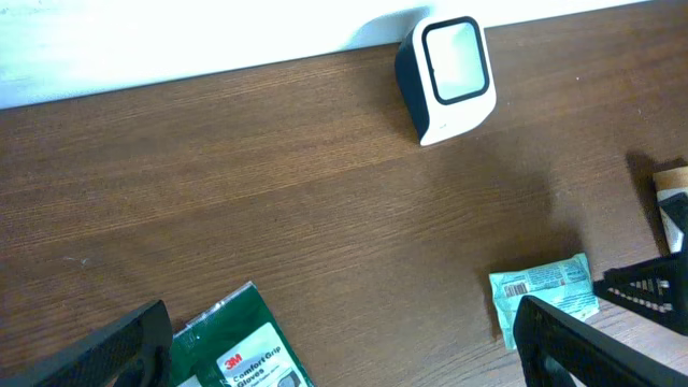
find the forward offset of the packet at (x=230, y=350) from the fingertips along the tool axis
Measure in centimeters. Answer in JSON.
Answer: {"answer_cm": 16.4}
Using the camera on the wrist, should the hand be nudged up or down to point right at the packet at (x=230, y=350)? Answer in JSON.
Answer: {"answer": "down"}
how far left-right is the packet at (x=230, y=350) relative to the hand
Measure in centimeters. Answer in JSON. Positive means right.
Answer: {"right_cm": -11.1}
